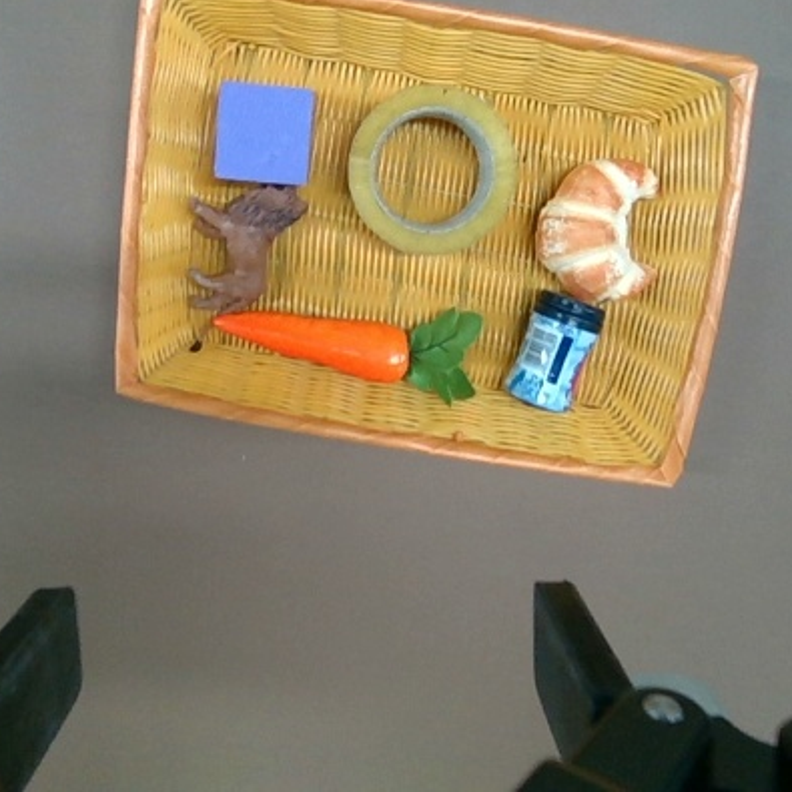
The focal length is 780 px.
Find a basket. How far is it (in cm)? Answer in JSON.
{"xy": [580, 95], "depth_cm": 53.5}
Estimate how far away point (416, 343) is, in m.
0.557
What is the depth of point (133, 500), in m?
0.601
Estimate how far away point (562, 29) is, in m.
0.483
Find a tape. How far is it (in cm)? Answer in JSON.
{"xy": [450, 105], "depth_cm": 50.5}
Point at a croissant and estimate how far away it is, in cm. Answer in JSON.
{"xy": [584, 249], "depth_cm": 52.1}
